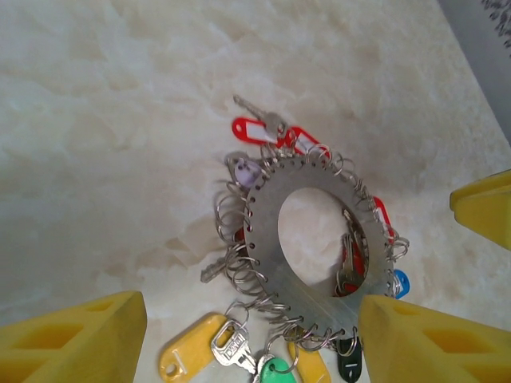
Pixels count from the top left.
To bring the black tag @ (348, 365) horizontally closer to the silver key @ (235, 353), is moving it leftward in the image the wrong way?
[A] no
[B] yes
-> [A]
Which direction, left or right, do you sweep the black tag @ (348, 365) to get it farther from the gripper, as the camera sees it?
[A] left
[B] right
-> [B]
